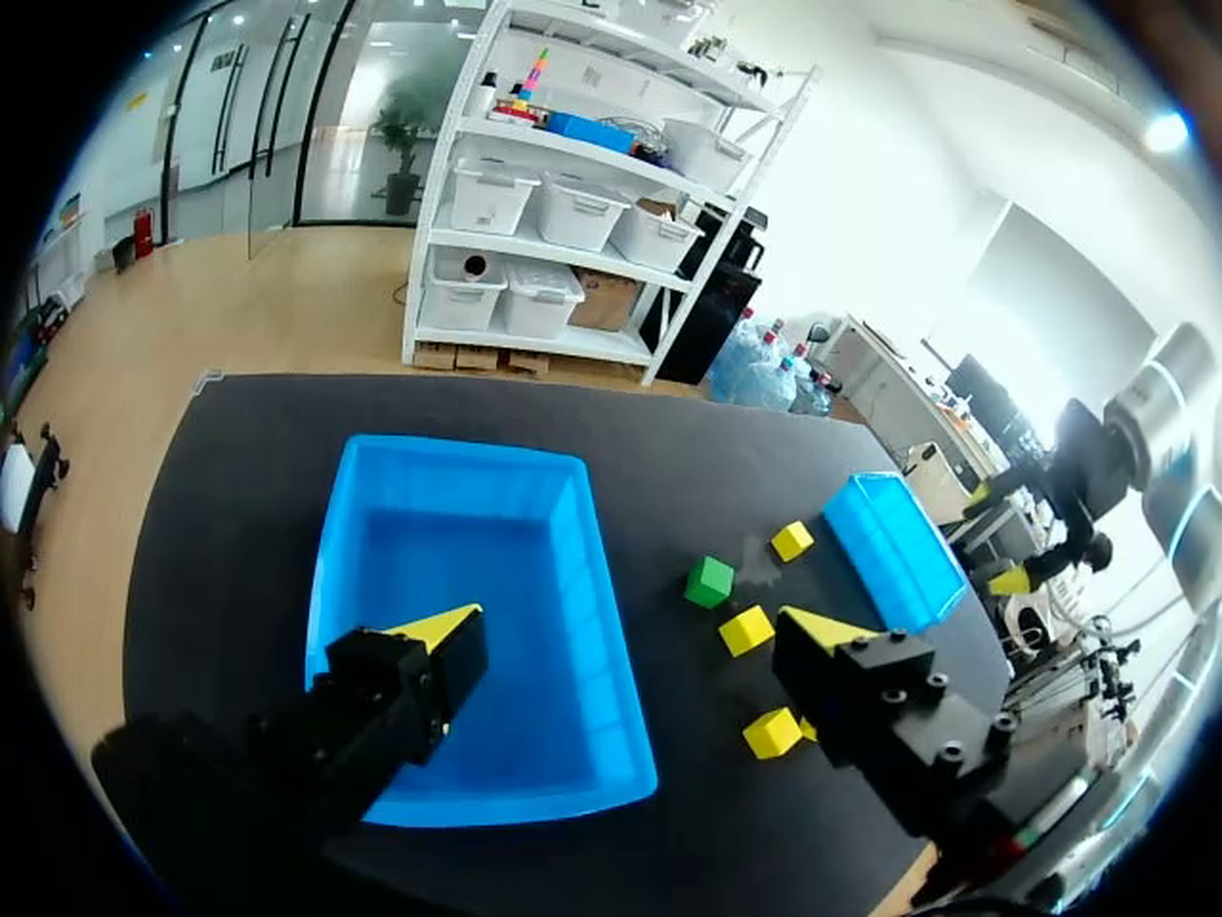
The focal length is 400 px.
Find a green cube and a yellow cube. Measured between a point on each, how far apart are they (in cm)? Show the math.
Green cube: pixel (711, 581), depth ~ 31.8 cm
Yellow cube: pixel (749, 629), depth ~ 29.8 cm
Difference across the image ~ 4.8 cm
Depth difference = 31.8 - 29.8 = 2.0 cm
Distance = sqrt(difference across the image**2 + depth difference**2) = sqrt(4.8**2 + 2.0**2) = 5.2 cm
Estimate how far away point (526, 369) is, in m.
1.60
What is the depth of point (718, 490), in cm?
45.0
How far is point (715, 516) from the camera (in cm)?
41.7
